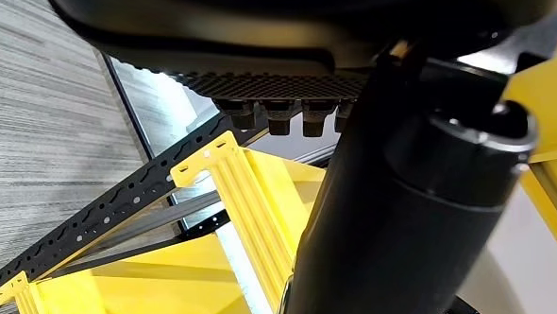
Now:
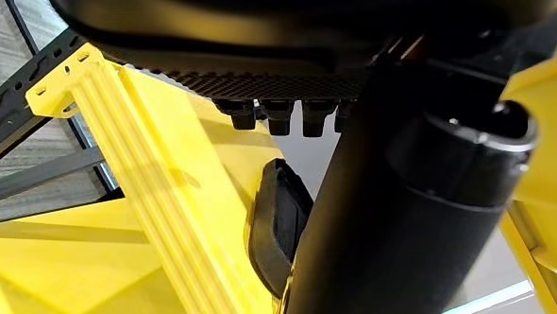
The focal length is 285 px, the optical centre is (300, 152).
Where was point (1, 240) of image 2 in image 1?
[112, 279]
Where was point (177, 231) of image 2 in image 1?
hidden
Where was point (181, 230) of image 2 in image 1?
hidden
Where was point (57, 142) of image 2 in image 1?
hidden
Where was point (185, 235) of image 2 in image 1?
hidden
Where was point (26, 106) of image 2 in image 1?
[170, 179]
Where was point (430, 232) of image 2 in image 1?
on the gripper
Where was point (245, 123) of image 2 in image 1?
on the gripper
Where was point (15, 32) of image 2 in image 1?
[114, 90]
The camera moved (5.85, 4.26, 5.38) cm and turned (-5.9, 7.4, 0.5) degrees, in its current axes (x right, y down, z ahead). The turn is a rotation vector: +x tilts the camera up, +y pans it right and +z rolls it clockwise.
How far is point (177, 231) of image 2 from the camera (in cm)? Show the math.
Match in image 1: hidden, so can't triangulate
Depth ≈ 22.0 cm
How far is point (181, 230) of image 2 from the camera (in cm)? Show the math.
Match in image 1: hidden, so can't triangulate
Depth ≈ 22.0 cm
